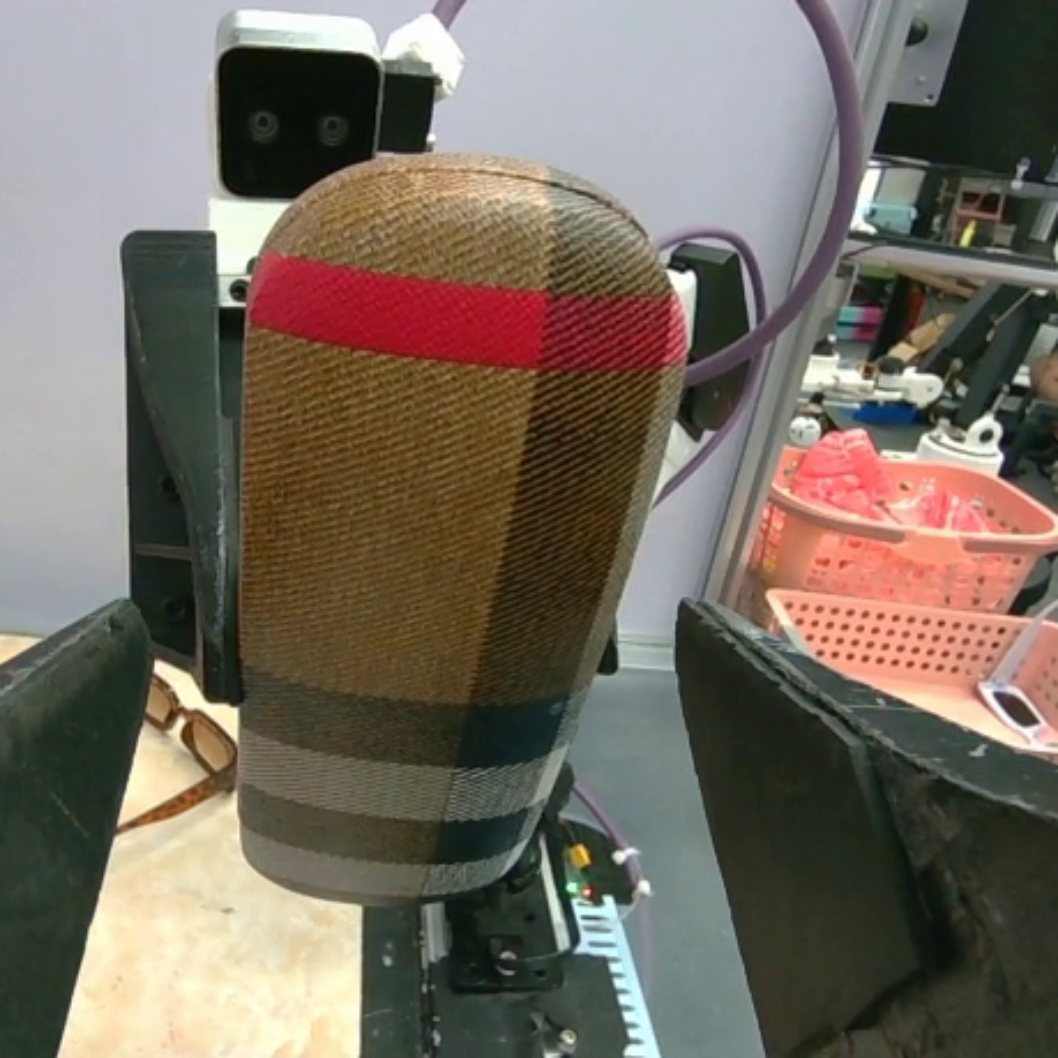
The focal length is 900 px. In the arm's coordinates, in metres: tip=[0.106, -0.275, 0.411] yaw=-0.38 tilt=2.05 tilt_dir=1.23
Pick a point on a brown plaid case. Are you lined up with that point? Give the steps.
Brown plaid case: pixel (469, 333)
Spot straight below the gripper: (394, 821)
Offset right in the image ≈ 0.004 m
Offset up in the image ≈ -0.018 m, ignoring height (the point only appears above the landing spot because of the viewpoint)
Image right, in the arm's axes = (cos(yaw), sin(yaw)) = (cos(-0.38), sin(-0.38)) = (0.929, -0.371)
Image up, in the arm's axes = (-sin(yaw), cos(yaw)) = (0.371, 0.929)
Move = offset right × image right + offset up × image up = 0.004 × (0.929, -0.371) + (-0.018) × (0.371, 0.929) = (-0.003, -0.018) m
New position = tip + move = (0.106, -0.275) + (-0.003, -0.018) = (0.103, -0.293) m
Length of the move = √((-0.003)² + (-0.018)²) = 0.018 m
Lined up (within 0.02 m)? 0.018 < 0.02, so yes
